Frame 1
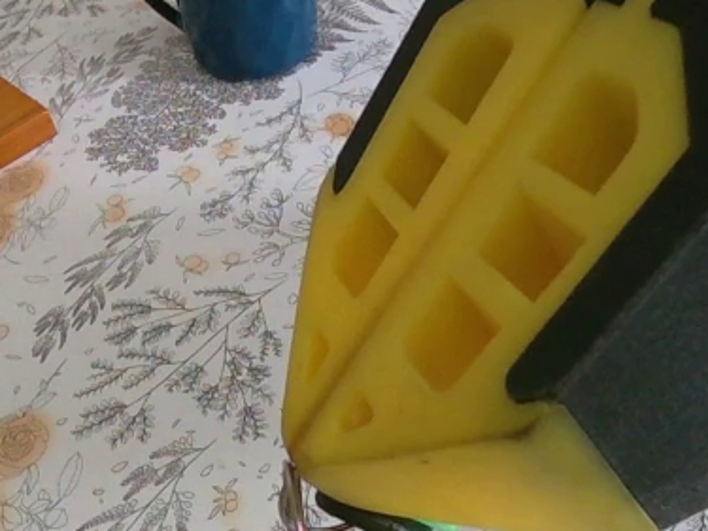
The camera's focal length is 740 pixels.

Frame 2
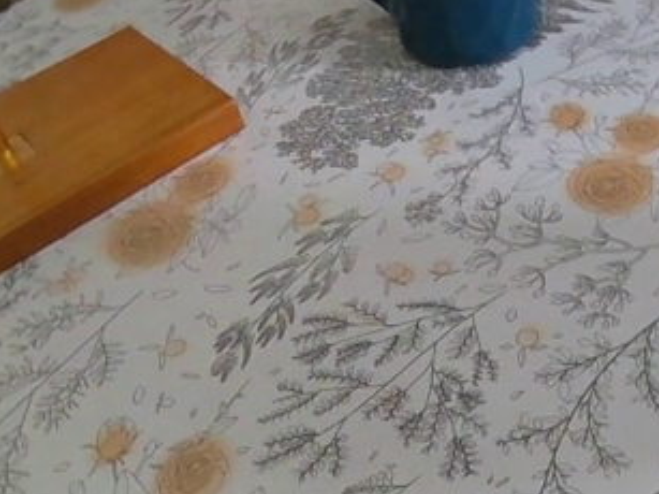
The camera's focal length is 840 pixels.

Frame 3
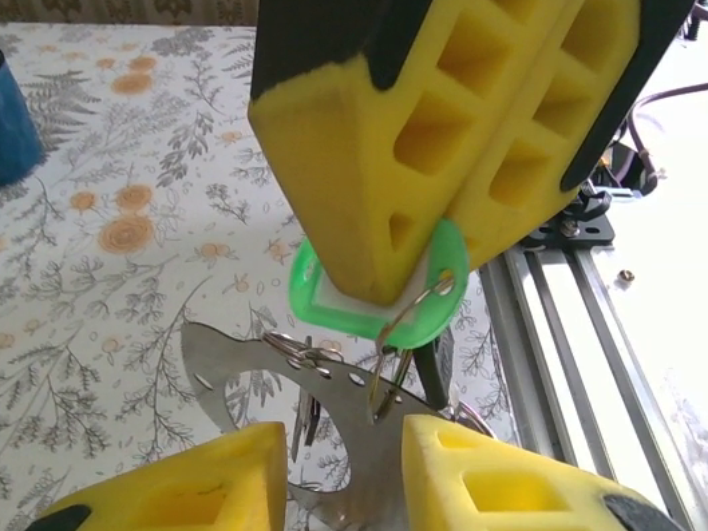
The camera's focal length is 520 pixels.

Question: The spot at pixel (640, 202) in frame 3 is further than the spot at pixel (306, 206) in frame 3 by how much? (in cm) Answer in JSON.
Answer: {"result_cm": 34.3}

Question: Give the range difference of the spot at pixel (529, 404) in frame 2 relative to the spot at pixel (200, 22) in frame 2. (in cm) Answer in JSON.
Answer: {"result_cm": -25.8}

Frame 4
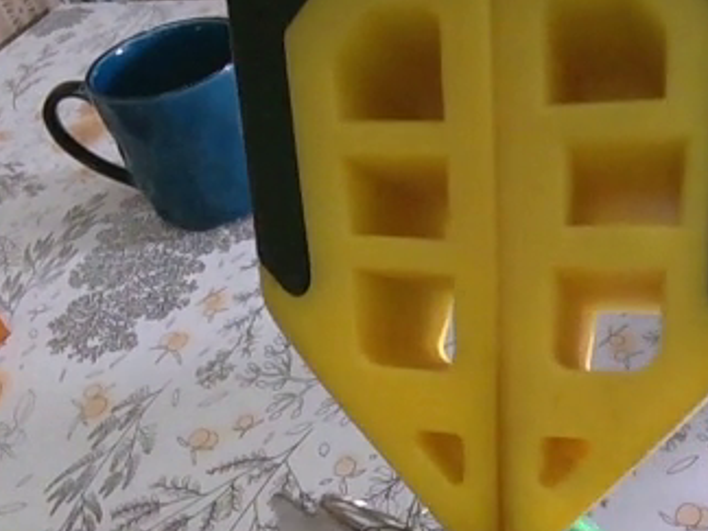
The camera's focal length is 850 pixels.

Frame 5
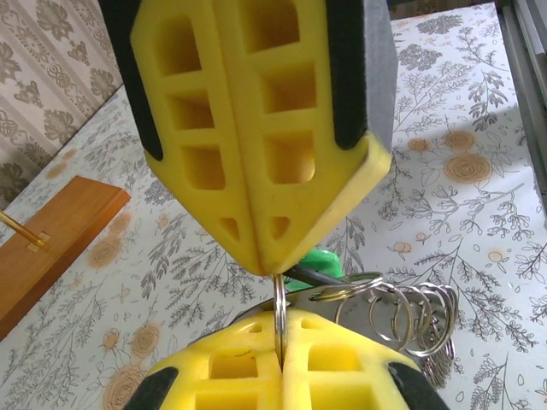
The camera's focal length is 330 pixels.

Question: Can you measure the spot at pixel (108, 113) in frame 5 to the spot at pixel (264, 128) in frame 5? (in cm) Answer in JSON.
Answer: {"result_cm": 69.7}

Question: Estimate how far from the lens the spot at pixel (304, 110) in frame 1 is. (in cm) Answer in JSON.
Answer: {"result_cm": 44.9}

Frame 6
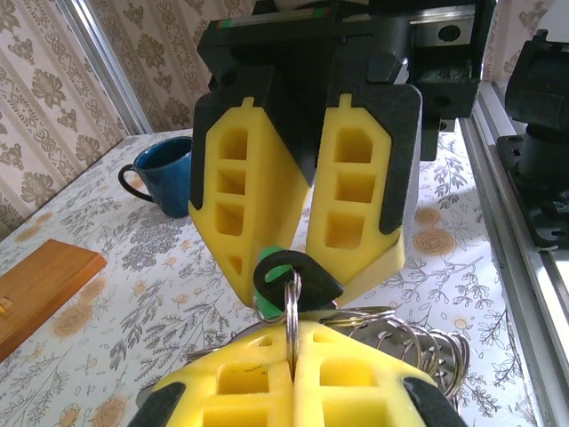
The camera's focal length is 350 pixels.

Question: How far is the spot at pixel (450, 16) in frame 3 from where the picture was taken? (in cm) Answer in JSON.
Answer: {"result_cm": 6.6}

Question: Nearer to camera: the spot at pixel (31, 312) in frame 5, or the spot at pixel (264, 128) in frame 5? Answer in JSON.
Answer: {"result": "spot at pixel (264, 128) in frame 5"}

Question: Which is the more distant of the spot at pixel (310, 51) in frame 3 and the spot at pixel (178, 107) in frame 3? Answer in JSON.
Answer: {"result": "spot at pixel (178, 107) in frame 3"}

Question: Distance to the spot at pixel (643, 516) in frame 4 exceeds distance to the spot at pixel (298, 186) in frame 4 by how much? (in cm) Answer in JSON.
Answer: {"result_cm": 20.2}

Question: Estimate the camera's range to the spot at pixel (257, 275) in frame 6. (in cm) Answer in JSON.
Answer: {"result_cm": 10.2}

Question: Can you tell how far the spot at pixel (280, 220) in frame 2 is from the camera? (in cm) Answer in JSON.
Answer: {"result_cm": 40.9}

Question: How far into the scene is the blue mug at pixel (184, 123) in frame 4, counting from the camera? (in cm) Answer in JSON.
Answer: {"result_cm": 44.1}

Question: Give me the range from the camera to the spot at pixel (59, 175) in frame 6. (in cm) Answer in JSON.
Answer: {"result_cm": 67.3}

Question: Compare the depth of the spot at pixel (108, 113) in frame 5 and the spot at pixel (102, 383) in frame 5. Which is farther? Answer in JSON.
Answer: {"result": "spot at pixel (108, 113) in frame 5"}

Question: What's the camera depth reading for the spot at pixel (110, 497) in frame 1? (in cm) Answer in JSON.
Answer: {"result_cm": 28.3}

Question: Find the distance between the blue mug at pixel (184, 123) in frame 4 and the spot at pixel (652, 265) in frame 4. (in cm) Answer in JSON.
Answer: {"result_cm": 39.0}

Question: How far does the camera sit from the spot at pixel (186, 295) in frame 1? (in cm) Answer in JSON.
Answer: {"result_cm": 35.4}

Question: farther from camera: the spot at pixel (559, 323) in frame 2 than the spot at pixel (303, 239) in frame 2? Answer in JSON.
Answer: {"result": false}

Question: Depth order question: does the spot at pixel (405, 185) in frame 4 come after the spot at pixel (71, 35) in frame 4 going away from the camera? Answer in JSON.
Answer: {"result": false}

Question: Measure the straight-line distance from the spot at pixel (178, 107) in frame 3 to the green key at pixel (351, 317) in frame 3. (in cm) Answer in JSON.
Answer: {"result_cm": 45.9}

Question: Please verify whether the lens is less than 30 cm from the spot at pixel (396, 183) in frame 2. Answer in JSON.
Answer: {"result": false}

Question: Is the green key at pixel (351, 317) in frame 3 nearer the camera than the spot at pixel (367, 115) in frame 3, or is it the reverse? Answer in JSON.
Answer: {"result": "spot at pixel (367, 115) in frame 3"}

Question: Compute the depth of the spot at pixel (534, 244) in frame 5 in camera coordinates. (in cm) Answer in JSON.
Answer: {"result_cm": 24.9}

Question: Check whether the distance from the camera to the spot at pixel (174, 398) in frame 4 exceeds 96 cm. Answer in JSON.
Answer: {"result": false}

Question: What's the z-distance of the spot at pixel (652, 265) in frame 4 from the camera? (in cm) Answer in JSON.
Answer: {"result_cm": 7.3}

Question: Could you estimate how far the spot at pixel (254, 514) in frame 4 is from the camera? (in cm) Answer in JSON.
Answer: {"result_cm": 33.1}

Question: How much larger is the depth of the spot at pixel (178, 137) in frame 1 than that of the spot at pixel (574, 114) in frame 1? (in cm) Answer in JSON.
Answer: {"result_cm": 36.2}

